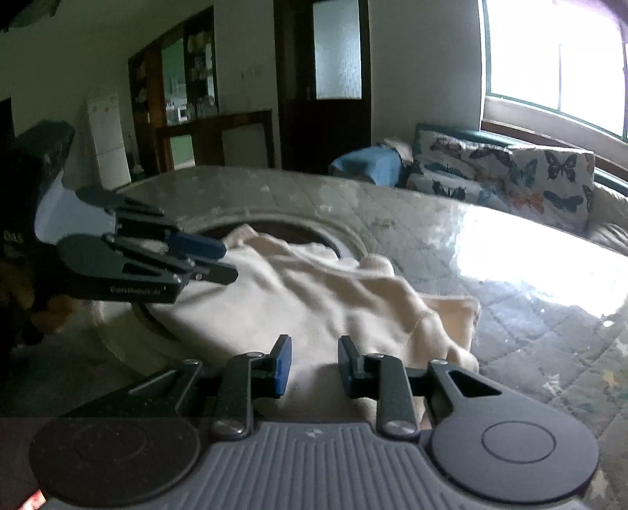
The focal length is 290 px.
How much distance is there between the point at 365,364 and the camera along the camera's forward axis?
10.3 cm

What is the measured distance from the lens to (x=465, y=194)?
133.9 cm

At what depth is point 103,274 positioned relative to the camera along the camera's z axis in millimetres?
136

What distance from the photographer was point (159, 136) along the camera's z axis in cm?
227.5

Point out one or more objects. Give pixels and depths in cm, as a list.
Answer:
- dark door (325, 79): 223.4 cm
- garment (314, 297): 22.4 cm

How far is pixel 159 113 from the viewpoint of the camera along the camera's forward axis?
3.60 meters

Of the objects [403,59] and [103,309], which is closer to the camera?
[103,309]

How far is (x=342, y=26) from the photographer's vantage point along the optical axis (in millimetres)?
1861

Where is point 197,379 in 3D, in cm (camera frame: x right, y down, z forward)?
(-3.5, 3.2, 8.0)

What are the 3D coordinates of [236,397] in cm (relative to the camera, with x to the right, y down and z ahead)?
(-2.0, 3.2, 6.8)

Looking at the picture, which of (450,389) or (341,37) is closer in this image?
(450,389)

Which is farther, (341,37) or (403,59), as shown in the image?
(341,37)

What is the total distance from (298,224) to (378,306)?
21.6 cm

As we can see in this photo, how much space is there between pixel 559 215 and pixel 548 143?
2.256 ft

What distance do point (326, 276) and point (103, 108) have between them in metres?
4.61

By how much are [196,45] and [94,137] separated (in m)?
1.92

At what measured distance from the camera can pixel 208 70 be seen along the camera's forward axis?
265.4 centimetres

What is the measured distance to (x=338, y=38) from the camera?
6.435ft
